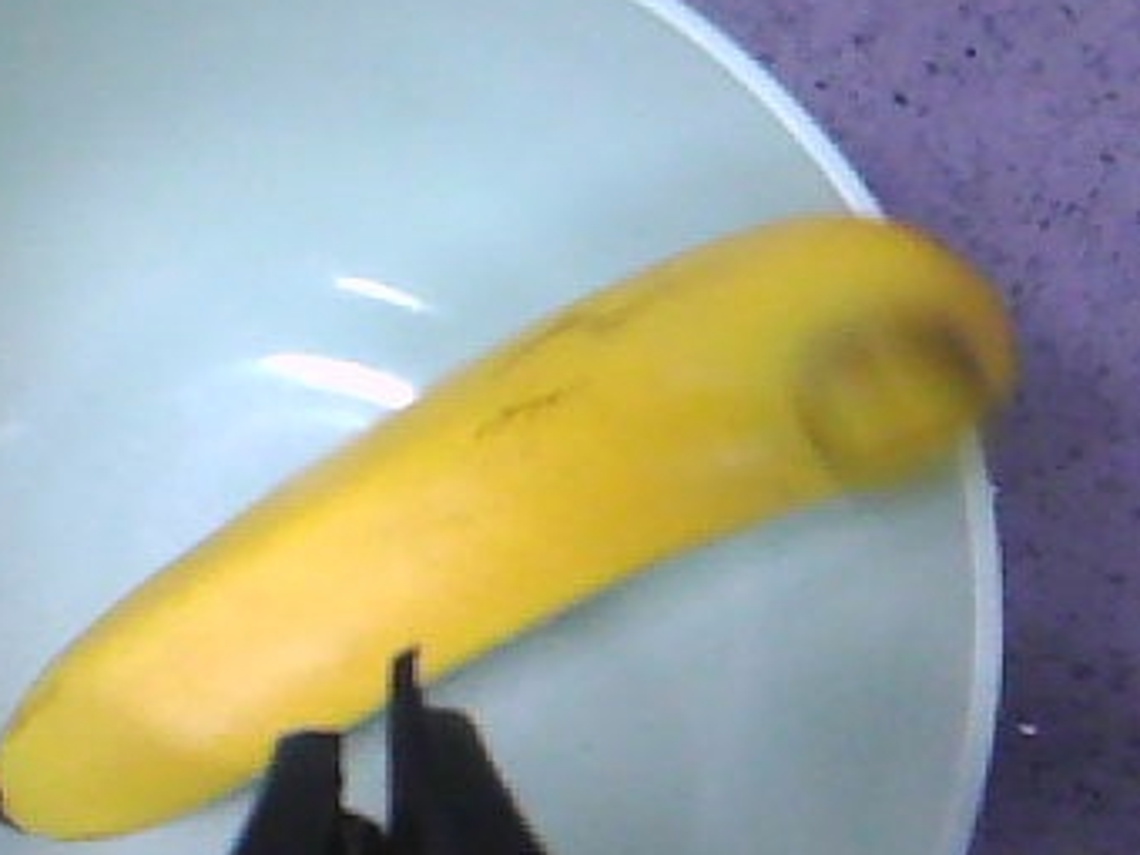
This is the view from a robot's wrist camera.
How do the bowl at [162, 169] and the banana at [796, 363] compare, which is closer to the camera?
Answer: The banana.
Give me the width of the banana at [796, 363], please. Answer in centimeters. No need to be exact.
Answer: 4 centimeters.
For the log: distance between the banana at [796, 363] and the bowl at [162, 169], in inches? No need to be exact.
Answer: 5 inches.
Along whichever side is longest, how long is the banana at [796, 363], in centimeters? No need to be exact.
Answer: 17 centimeters.
